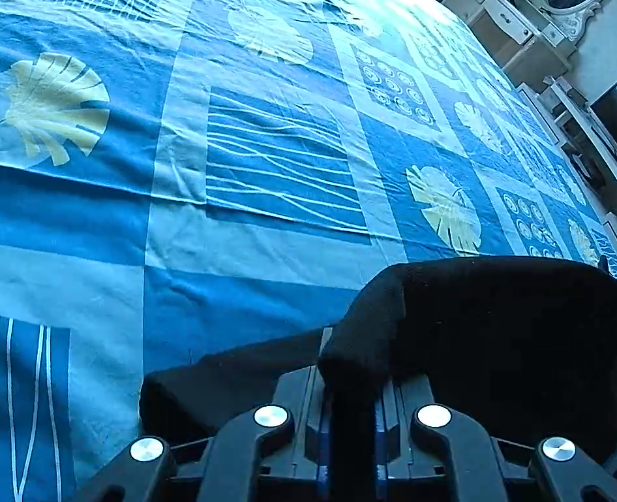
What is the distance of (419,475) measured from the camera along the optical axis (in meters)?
0.063

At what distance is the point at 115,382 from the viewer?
0.584 ft

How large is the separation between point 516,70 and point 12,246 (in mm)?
2632

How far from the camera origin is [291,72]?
43.0cm

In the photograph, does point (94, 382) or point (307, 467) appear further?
point (94, 382)

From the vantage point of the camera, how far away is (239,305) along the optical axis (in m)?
0.242

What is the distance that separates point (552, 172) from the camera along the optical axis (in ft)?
2.712

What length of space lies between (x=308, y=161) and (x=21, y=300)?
261 mm

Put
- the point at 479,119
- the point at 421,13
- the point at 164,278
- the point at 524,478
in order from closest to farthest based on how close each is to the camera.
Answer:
the point at 524,478 < the point at 164,278 < the point at 479,119 < the point at 421,13

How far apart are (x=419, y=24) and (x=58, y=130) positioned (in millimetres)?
1003

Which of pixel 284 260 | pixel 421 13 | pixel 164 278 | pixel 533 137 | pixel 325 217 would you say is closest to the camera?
pixel 164 278

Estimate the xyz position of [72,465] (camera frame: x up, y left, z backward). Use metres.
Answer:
(-0.099, 0.112, -0.144)

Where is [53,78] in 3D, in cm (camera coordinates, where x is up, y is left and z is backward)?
(13.1, 20.5, -24.7)

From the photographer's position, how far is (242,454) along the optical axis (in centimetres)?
6.7

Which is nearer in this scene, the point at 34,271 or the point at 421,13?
the point at 34,271

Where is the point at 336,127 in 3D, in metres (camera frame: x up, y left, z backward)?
(0.130, -0.028, -0.409)

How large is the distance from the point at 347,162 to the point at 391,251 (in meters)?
0.100

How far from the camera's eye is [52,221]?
20.3 cm

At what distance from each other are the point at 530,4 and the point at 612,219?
1811 millimetres

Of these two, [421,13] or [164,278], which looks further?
[421,13]

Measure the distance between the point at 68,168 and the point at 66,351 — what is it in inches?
4.78

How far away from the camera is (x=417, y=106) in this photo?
1.896 feet

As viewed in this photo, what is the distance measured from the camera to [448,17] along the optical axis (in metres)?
1.292
